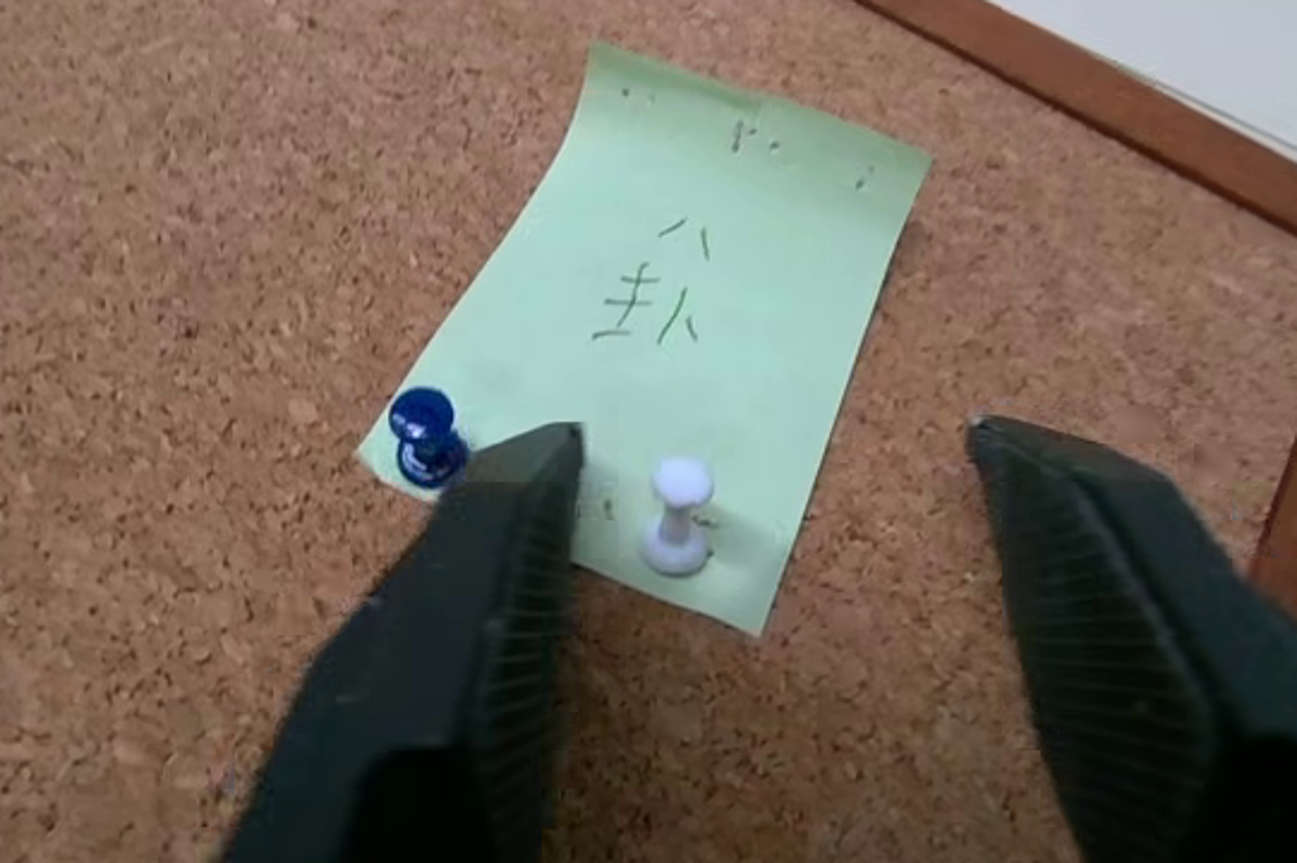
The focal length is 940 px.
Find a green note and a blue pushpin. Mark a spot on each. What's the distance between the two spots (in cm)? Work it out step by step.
Green note: at (677, 296), depth ≈ 12.9 cm
Blue pushpin: at (432, 451), depth ≈ 10.4 cm
Offset in the image plane ≈ 3.3 cm
Depth offset = 12.9 - 10.4 = 2.5 cm
Straight-line distance = sqrt(offset in the image plane^2 + depth offset^2) = sqrt(3.3^2 + 2.5^2) = 4.1 cm
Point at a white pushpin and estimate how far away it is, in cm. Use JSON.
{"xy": [682, 480], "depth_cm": 9.9}
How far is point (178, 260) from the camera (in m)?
0.12
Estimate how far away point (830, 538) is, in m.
0.11
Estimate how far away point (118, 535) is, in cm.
9.9
